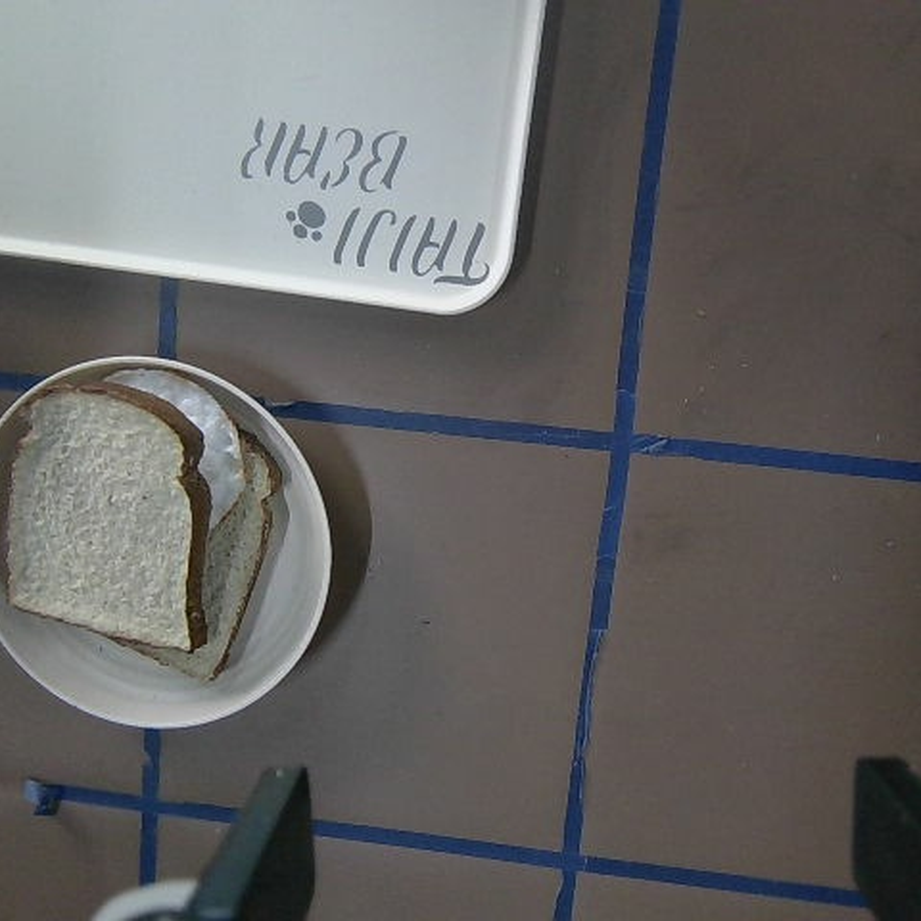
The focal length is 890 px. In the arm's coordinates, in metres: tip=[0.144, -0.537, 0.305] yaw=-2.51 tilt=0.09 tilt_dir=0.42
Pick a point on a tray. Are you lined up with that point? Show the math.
Tray: pixel (321, 148)
Going straight down, the gripper lands at: (585, 514)
Error right in the image ≈ -0.131 m
Error up in the image ≈ 0.190 m
Image right, in the arm's axes = (cos(yaw), sin(yaw)) = (cos(-2.51), sin(-2.51)) = (-0.807, -0.590)
Image up, in the arm's axes = (-sin(yaw), cos(yaw)) = (0.590, -0.807)
Move = error right × image right + error up × image up = -0.131 × (-0.807, -0.590) + 0.190 × (0.590, -0.807) = (0.218, -0.076) m
New position = tip + move = (0.144, -0.537) + (0.218, -0.076) = (0.362, -0.613) m
Distance to move = √(0.218² + (-0.076)²) = 0.231 m
Lined up (within 0.02 m)? 0.231 ≥ 0.02, so no
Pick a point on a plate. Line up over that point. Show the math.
Plate: pixel (81, 666)
Going straight down, the gripper lands at: (585, 514)
Error right in the image ≈ -0.279 m
Error up in the image ≈ -0.082 m
Image right, in the arm's axes = (cos(yaw), sin(yaw)) = (cos(-2.51), sin(-2.51)) = (-0.807, -0.590)
Image up, in the arm's axes = (-sin(yaw), cos(yaw)) = (0.590, -0.807)
Move = error right × image right + error up × image up = -0.279 × (-0.807, -0.590) + (-0.082) × (0.590, -0.807) = (0.177, 0.231) m
New position = tip + move = (0.144, -0.537) + (0.177, 0.231) = (0.321, -0.306) m
Distance to move = √(0.177² + 0.231²) = 0.291 m
Lined up already (within 0.02 m)? 0.291 ≥ 0.02, so no
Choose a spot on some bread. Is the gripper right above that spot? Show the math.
Bread: pixel (108, 503)
Going straight down, the gripper lands at: (585, 514)
Error right in the image ≈ -0.238 m
Error up in the image ≈ 0.014 m
Image right, in the arm's axes = (cos(yaw), sin(yaw)) = (cos(-2.51), sin(-2.51)) = (-0.807, -0.590)
Image up, in the arm's axes = (-sin(yaw), cos(yaw)) = (0.590, -0.807)
Move = error right × image right + error up × image up = -0.238 × (-0.807, -0.590) + 0.014 × (0.590, -0.807) = (0.200, 0.129) m
New position = tip + move = (0.144, -0.537) + (0.200, 0.129) = (0.344, -0.408) m
Distance to move = √(0.200² + 0.129²) = 0.238 m
Lined up (within 0.02 m)? 0.238 ≥ 0.02, so no
